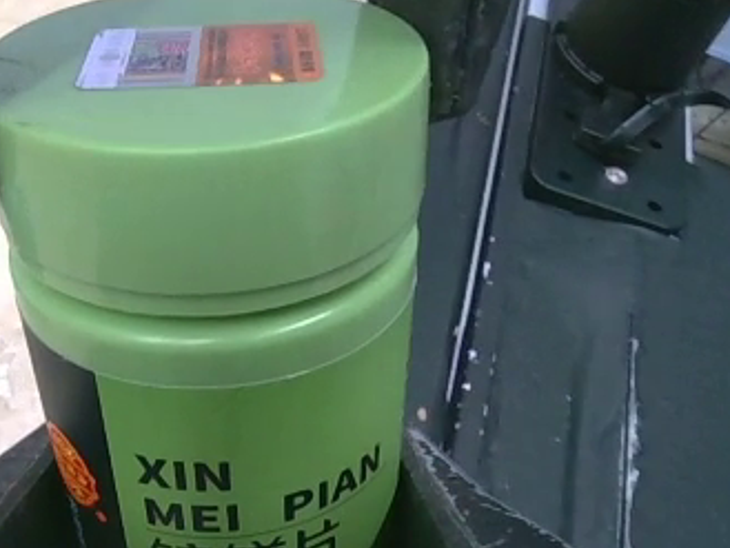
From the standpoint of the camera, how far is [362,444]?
0.104 meters

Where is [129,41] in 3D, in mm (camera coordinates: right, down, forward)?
(-26, -26, 96)

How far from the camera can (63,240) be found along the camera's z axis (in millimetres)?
82

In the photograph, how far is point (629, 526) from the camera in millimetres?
289

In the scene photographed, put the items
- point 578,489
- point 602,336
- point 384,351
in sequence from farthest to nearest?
point 602,336, point 578,489, point 384,351

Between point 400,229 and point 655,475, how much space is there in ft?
0.795

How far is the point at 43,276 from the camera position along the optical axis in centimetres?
8.7

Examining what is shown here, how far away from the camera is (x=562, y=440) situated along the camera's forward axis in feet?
1.002

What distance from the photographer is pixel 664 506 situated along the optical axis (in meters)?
0.297

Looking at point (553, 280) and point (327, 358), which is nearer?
point (327, 358)

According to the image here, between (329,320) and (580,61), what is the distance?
0.360 m

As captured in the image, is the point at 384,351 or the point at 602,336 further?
the point at 602,336

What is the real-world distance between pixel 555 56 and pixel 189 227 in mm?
379

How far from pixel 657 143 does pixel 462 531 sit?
34.6 centimetres

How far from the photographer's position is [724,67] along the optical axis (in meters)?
0.448

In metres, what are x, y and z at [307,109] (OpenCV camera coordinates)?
(-0.006, -0.015, 0.082)

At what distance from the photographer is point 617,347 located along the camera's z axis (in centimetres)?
33.7

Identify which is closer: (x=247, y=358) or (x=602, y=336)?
(x=247, y=358)

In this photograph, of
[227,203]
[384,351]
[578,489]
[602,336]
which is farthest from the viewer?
[602,336]

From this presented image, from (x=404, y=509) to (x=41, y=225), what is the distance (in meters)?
0.069

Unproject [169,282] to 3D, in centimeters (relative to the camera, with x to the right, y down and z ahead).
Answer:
(-1.9, 0.1, 8.1)

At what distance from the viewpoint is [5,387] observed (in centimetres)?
26.6
